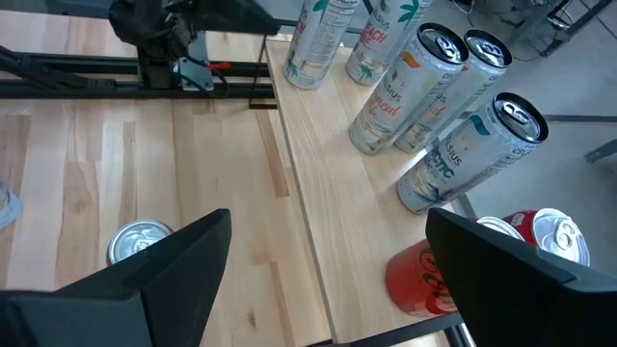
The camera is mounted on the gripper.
Prompt: If the image were mirrored left to right before planning, on which side, left or right, would the short red aluminium can located at 549,230 appear?
1) right
2) left
Response: 2)

Prompt: If the short red aluminium can located at 549,230 got shoved away from the white can located at 434,56, would it move to the right from the camera's view?
1) no
2) yes
Response: 2)

Prompt: After spinning the image a half circle, would the white can located at 434,56 lie right or left of centre?
1) left
2) right
Response: 1)

